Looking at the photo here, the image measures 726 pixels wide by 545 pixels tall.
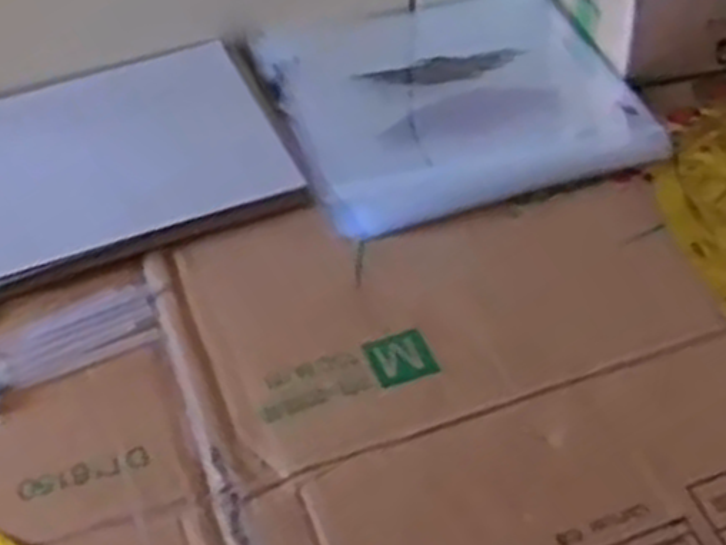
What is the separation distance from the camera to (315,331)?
632 mm

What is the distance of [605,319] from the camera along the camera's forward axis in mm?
624

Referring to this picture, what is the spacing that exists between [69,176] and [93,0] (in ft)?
0.428

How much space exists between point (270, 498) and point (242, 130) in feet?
0.878

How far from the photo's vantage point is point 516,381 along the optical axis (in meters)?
0.600

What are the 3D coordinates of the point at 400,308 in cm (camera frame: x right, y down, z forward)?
(2.1, 2.0, 64.3)

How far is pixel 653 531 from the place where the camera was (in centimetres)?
54.5

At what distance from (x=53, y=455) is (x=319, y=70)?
1.092ft

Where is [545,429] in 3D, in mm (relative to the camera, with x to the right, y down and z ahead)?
(92, 79, 578)

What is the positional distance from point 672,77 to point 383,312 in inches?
11.52

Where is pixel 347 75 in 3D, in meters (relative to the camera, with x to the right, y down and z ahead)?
(-0.010, -0.136, 0.784)

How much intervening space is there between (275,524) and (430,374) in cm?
11.7

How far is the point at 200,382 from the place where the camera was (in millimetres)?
612

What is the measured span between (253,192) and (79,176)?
0.366 feet

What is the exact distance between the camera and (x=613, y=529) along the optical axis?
54.5 centimetres

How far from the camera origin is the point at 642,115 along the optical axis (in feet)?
2.435

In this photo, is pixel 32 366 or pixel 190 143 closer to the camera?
pixel 32 366

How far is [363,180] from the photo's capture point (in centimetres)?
70.5

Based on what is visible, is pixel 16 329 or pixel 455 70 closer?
pixel 16 329

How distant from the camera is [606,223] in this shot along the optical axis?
679mm

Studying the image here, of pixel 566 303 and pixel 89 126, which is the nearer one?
pixel 566 303

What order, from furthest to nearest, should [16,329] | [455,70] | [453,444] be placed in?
[455,70], [16,329], [453,444]

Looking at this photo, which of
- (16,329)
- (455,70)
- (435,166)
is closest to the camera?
(16,329)
